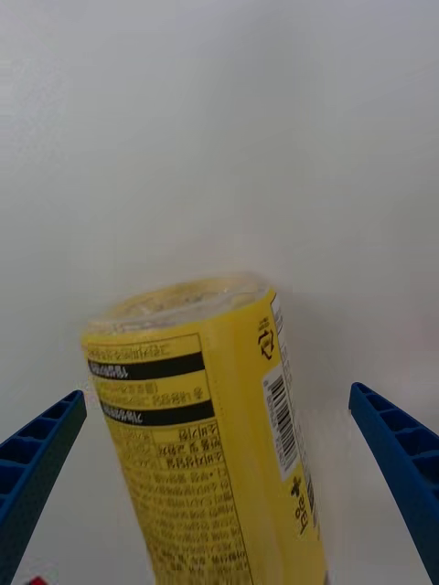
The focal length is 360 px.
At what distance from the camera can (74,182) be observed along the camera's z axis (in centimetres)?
14.1

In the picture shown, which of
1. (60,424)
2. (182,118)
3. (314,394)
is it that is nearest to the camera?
(60,424)

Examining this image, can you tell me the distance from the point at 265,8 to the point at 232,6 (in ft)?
0.04

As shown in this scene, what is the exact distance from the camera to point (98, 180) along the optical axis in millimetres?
141

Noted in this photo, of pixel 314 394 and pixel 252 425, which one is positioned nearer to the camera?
pixel 252 425

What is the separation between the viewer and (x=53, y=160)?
0.456 feet

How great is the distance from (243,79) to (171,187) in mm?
49

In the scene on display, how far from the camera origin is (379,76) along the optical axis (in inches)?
5.30

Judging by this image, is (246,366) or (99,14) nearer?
(246,366)

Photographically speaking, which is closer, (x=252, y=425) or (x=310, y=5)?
(x=252, y=425)

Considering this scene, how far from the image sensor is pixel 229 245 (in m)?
0.15

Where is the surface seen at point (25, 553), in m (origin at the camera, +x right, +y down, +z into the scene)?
(-0.094, 0.126, 0.173)

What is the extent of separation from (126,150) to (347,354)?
0.12 m

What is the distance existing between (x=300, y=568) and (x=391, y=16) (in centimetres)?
19.1

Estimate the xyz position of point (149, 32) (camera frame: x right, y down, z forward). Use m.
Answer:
(-0.025, -0.096, 0.131)

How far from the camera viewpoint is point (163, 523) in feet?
0.33

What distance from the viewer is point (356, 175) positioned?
0.465ft

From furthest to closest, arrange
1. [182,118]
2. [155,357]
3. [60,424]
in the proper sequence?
[182,118] → [60,424] → [155,357]

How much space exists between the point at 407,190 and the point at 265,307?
0.09m

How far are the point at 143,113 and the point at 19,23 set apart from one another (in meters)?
0.05

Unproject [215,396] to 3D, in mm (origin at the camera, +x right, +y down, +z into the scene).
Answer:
(-1, 26, 92)

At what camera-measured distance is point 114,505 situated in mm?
169

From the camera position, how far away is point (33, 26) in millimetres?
130
